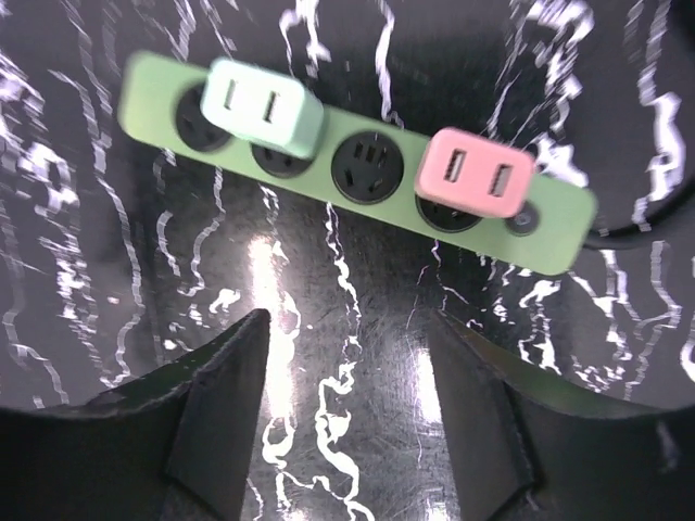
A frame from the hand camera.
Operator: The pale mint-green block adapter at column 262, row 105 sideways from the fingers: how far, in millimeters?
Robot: 34 mm to the left
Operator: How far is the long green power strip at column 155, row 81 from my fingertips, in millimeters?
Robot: approx. 171 mm
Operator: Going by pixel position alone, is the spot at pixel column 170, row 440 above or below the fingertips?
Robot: below
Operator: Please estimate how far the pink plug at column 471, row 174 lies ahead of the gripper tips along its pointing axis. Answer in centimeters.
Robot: approx. 5.0 cm
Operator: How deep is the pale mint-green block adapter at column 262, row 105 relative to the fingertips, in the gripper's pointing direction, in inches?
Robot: approx. 3.0 in
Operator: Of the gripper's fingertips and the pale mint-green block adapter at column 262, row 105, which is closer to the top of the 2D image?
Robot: the pale mint-green block adapter at column 262, row 105
